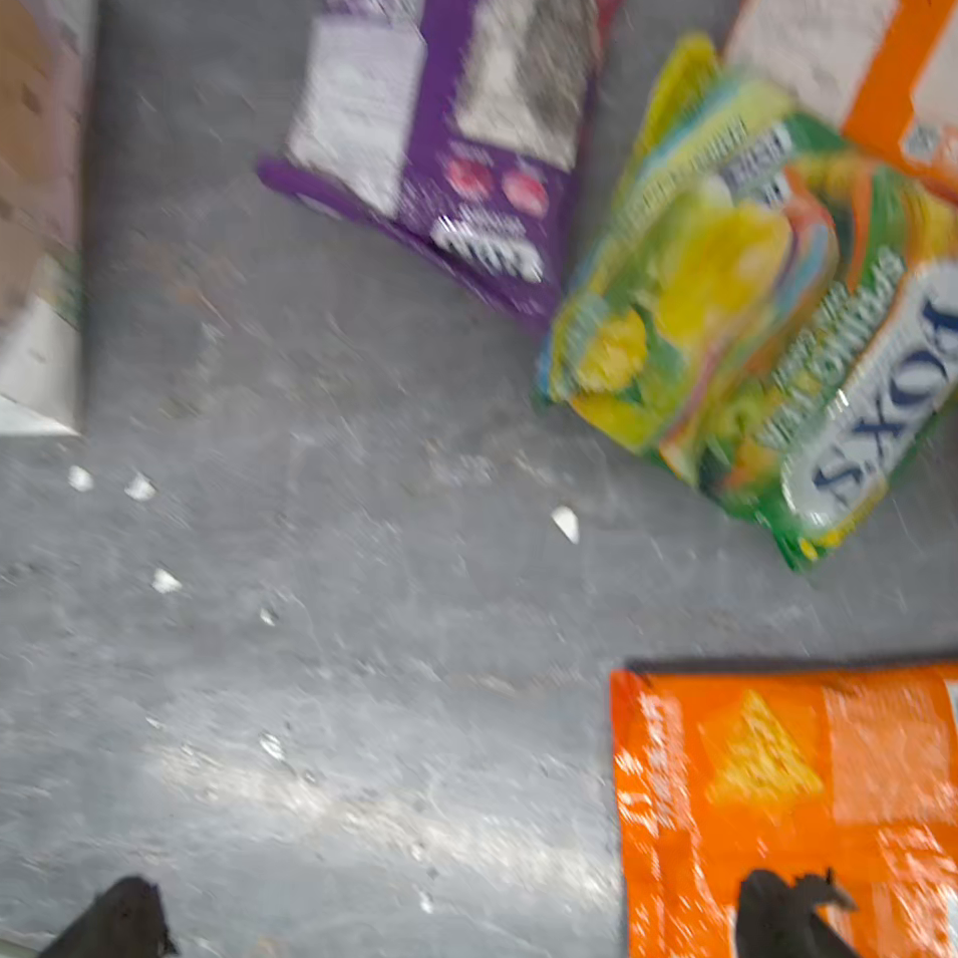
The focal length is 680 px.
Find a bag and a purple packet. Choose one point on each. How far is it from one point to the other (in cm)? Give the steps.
Bag: pixel (789, 304), depth ≈ 23.5 cm
Purple packet: pixel (434, 140), depth ≈ 26.1 cm
Offset in the image plane ≈ 14.0 cm
Depth offset = 26.1 − 23.5 = 2.6 cm
Total distance = √(offset in the image plane² + depth offset²) = √(14.0² + 2.6²) = 14.2 cm
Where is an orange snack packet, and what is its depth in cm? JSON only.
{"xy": [810, 771], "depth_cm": 25.5}
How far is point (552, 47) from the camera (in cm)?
25.2
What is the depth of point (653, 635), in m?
0.283
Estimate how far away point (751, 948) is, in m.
0.090
